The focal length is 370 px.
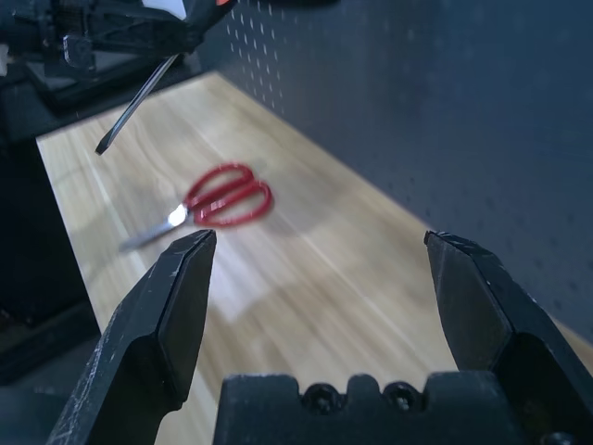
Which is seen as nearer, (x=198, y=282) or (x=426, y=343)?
(x=198, y=282)

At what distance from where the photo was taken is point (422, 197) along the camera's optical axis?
0.32 metres

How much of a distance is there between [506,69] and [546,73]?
2.2 cm

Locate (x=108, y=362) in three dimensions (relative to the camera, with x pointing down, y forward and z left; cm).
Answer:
(2.9, 7.5, 3.8)

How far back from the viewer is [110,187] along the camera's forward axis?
17.01 inches

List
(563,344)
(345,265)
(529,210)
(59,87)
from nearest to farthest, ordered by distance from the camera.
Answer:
(563,344) → (529,210) → (345,265) → (59,87)

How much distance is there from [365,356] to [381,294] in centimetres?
5.5

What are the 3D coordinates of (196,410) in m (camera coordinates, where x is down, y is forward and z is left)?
(0.128, 0.249, 0.065)

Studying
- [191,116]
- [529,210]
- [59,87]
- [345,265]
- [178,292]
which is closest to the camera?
[178,292]

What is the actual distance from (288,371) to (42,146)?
477mm

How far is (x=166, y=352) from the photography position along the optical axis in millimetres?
85

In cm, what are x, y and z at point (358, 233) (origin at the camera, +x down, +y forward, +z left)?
(1.0, 34.6, -6.2)

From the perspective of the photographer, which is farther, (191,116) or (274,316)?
(191,116)

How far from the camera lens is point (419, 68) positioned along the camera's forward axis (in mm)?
265

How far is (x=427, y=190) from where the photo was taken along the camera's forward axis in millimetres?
312

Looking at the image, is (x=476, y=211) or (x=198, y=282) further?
(x=476, y=211)

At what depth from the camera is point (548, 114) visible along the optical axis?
207mm

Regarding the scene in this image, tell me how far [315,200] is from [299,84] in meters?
0.13

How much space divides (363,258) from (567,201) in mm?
154

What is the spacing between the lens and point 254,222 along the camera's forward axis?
0.37 metres

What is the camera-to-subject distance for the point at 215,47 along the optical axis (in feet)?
1.81

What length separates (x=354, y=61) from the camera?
1.042ft

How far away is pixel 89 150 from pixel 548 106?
1.665 ft
